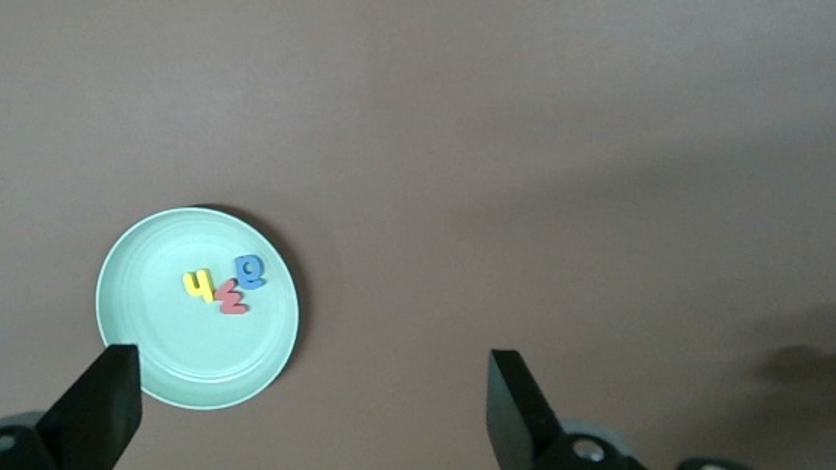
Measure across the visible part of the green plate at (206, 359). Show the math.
True size: about 20.1 cm
Opposite edges: (133, 225), (265, 388)
Size in the image = sqrt((265 - 133)^2 + (388 - 225)^2) = 210 px
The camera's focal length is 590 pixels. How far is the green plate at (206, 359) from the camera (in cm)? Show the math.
Depth = focal length * true size / size in the image = 590 * 20.1 / 210 = 56.5 cm
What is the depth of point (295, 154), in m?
0.568
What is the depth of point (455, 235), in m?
0.561
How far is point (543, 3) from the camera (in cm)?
53.5
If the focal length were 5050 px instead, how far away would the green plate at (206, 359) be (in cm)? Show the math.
Depth = focal length * true size / size in the image = 5050 * 20.1 / 210 = 483.4 cm
